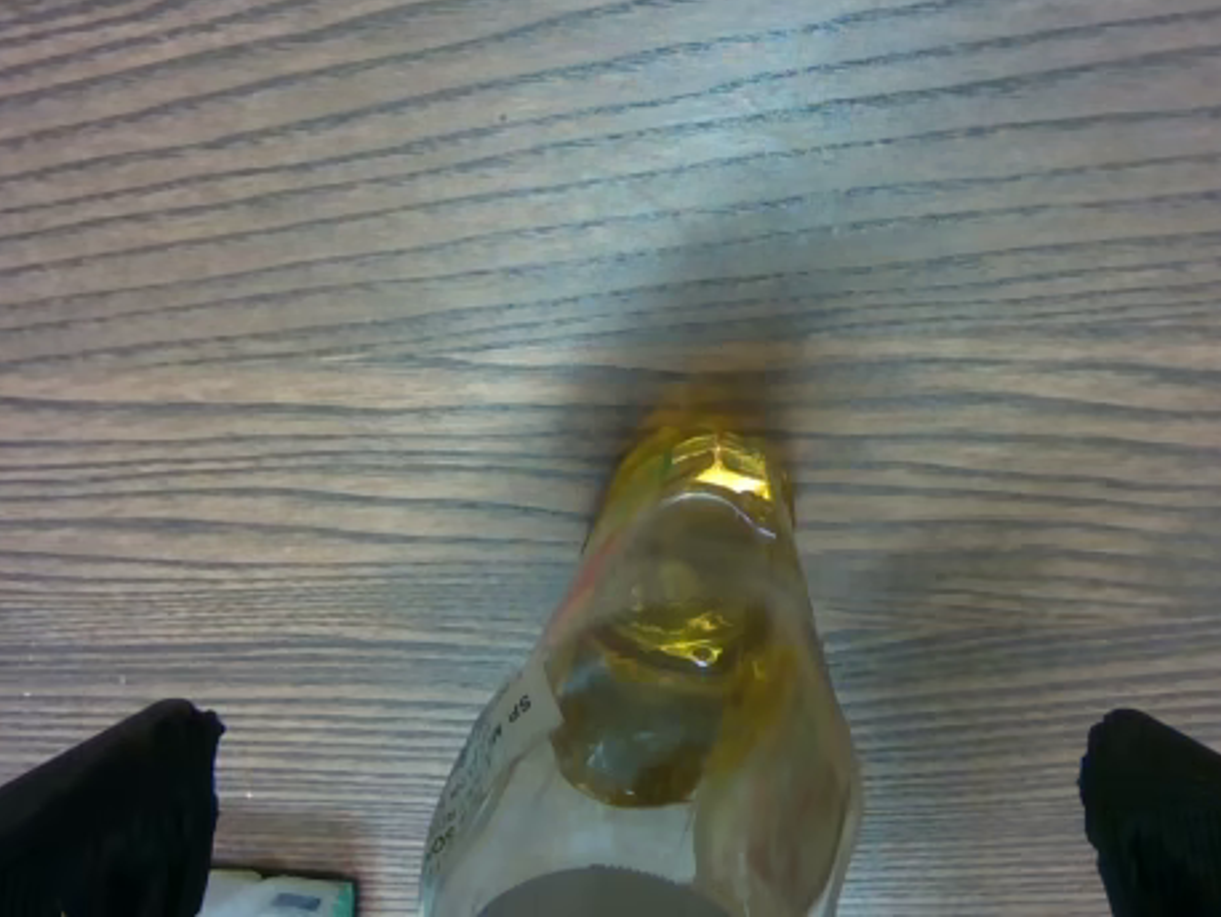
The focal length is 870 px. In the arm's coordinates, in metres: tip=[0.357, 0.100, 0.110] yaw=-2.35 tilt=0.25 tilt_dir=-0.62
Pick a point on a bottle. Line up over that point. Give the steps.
Bottle: pixel (654, 793)
Spot straight below the gripper: (669, 749)
Offset right in the image: about -0.001 m
Offset up in the image: about 0.006 m (as if seen from straight overhead; perspective puts the point's pixel below the landing spot)
Image right, in the arm's axes = (cos(yaw), sin(yaw)) = (cos(-2.35), sin(-2.35)) = (-0.703, -0.711)
Image up, in the arm's axes = (-sin(yaw), cos(yaw)) = (0.711, -0.703)
Move = offset right * image right + offset up * image up = -0.001 * (-0.703, -0.711) + 0.006 * (0.711, -0.703) = (0.005, -0.004) m
New position = tip + move = (0.357, 0.100) + (0.005, -0.004) = (0.362, 0.096) m
Length of the move = sqrt(0.005^2 + (-0.004)^2) = 0.006 m
Lined up to begin with (within 0.02 m)? 0.006 < 0.02, so yes
